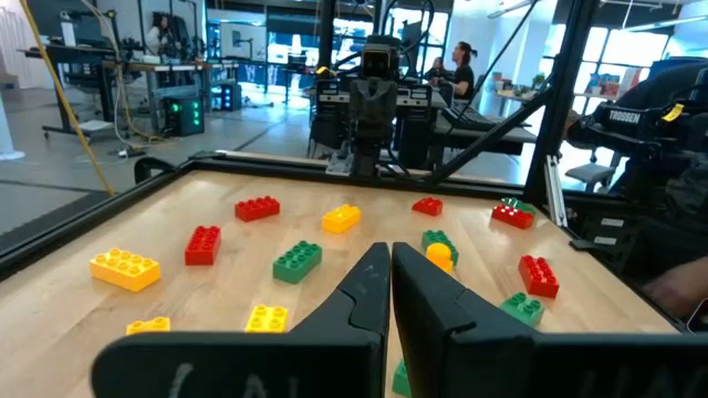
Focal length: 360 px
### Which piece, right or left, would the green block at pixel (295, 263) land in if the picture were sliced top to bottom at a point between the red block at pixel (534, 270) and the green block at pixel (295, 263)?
Left.

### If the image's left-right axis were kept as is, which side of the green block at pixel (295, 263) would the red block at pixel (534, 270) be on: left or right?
Right.

